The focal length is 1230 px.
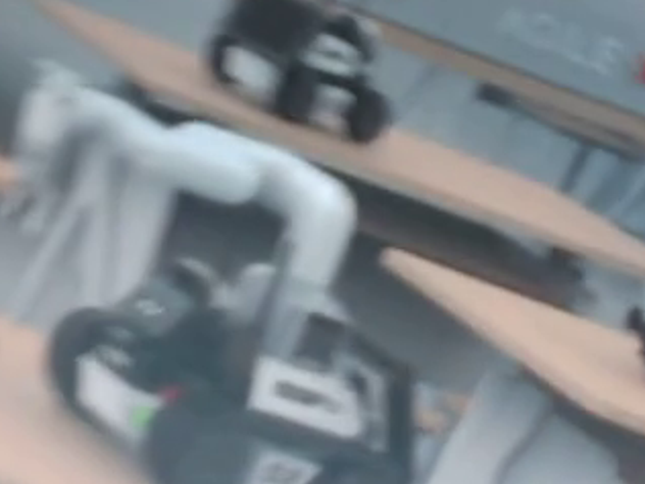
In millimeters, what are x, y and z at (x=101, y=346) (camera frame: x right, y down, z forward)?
(-35, 17, 196)

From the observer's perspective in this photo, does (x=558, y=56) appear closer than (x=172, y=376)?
Yes

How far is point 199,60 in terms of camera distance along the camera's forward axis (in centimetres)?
17.8

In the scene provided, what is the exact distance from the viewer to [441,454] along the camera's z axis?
6.99 inches

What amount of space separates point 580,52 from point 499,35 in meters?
0.011

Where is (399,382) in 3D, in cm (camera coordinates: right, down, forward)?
(1.1, 2.0, 17.8)

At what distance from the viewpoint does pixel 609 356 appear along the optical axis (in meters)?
0.165

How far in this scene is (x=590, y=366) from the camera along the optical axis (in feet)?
0.546

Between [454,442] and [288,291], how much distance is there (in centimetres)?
3.2

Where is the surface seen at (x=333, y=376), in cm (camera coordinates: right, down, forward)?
(0.2, 2.0, 18.1)

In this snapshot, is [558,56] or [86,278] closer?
[558,56]

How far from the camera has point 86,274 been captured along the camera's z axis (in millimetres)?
195

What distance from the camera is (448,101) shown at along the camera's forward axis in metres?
0.166

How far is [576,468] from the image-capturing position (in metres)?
0.171

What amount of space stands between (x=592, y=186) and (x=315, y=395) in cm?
5.2

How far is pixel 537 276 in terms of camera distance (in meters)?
0.166

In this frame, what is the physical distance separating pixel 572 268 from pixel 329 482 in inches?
1.99

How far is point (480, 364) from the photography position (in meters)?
0.172

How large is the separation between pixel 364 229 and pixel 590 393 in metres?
0.039

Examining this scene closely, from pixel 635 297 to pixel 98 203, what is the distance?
8.2cm
